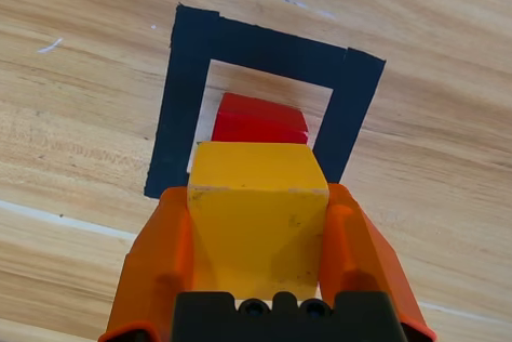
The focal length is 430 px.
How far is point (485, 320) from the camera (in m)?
0.262
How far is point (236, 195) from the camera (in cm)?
12.4
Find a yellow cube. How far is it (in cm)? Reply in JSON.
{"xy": [256, 194], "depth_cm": 12.3}
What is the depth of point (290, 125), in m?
0.185
